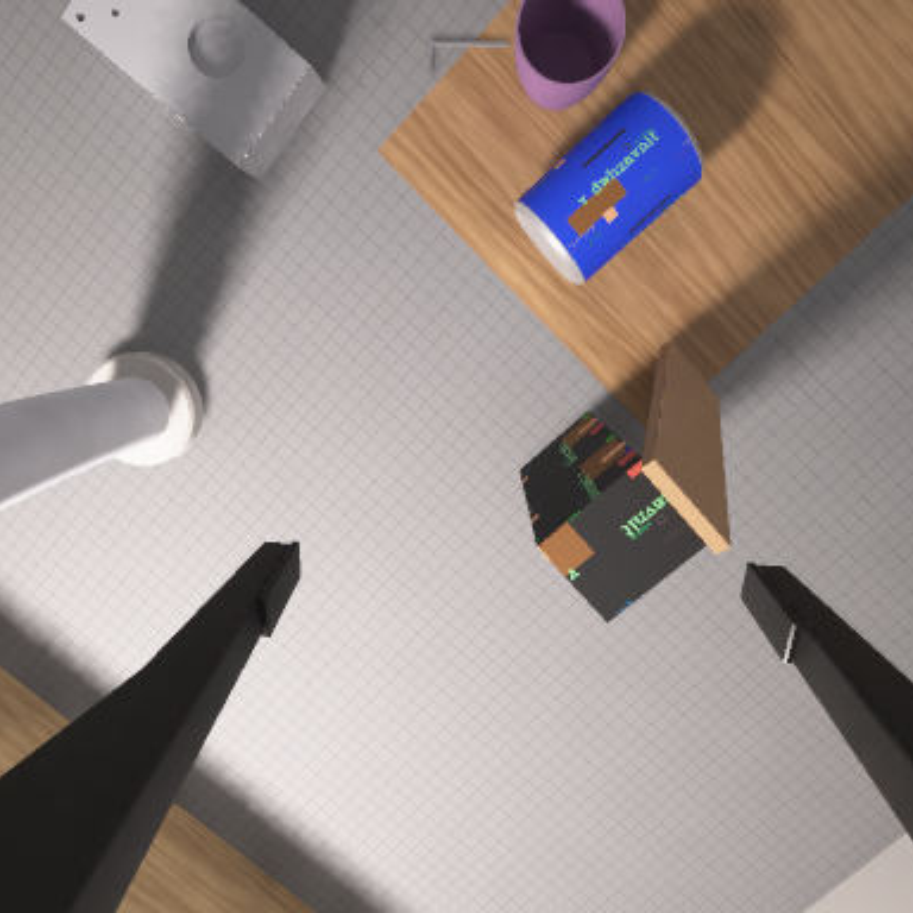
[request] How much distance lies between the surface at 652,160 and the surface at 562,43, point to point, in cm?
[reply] 12.9
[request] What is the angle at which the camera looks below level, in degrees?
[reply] 78
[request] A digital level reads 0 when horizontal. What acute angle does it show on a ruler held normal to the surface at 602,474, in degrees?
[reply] 1
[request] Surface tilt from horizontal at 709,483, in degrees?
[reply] 69
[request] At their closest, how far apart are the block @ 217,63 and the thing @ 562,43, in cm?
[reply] 13.6
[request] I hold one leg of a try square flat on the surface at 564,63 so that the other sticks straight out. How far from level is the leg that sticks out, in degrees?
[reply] 90
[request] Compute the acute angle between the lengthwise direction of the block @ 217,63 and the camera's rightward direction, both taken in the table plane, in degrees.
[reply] 40
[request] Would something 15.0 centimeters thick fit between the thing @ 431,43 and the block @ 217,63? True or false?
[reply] false
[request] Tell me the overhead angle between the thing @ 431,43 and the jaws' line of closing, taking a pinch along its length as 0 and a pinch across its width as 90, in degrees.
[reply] 0
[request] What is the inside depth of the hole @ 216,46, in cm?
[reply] 0.8
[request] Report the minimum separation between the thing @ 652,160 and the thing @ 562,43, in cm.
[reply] 1.9
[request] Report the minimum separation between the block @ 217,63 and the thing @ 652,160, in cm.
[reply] 16.3
